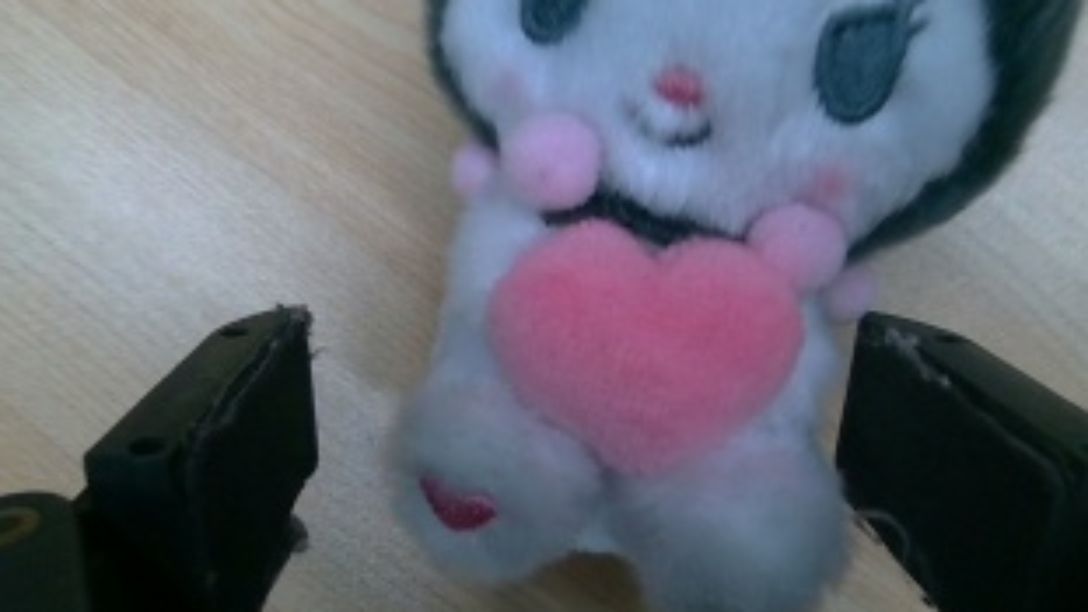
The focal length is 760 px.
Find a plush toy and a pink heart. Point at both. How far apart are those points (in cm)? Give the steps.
Plush toy: pixel (746, 82), depth: about 7.4 cm
Pink heart: pixel (645, 337), depth: about 7.2 cm
Gap in the image plane: about 2.7 cm
Depth gap = 7.4 - 7.2 = 0.2 cm
Distance = sqrt(gap in the image plane^2 + depth gap^2) = sqrt(2.7^2 + 0.2^2) = 2.7 cm
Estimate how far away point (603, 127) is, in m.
0.079
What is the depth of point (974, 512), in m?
0.073
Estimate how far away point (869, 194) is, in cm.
7.8
